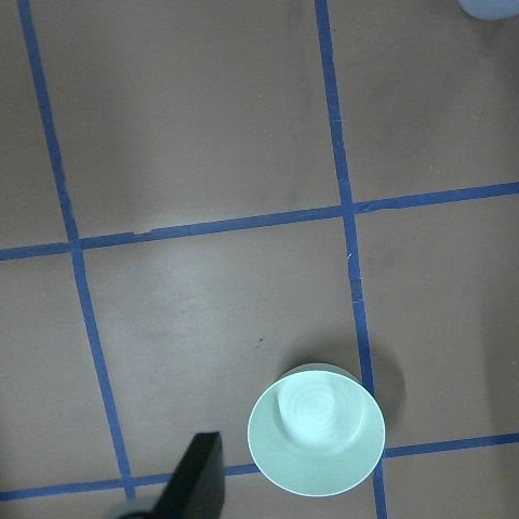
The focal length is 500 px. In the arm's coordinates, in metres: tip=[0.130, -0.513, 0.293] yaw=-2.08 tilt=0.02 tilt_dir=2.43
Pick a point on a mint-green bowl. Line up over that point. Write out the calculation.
Mint-green bowl: pixel (315, 430)
Where the gripper would land: (350, 282)
Error right in the picture: about -0.036 m
Error up in the picture: about -0.144 m
Picture right, in the arm's axes = (cos(yaw), sin(yaw)) = (cos(-2.08), sin(-2.08)) = (-0.487, -0.873)
Picture up, in the arm's axes = (-sin(yaw), cos(yaw)) = (0.873, -0.487)
Move = error right * picture right + error up * picture up = -0.036 * (-0.487, -0.873) + (-0.144) * (0.873, -0.487) = (-0.108, 0.102) m
Goal = tip + move = (0.130, -0.513) + (-0.108, 0.102) = (0.022, -0.411) m
Length of the move = sqrt((-0.108)^2 + 0.102^2) = 0.149 m
Lined up before the move (within 0.02 m)? 0.149 >= 0.02, so no
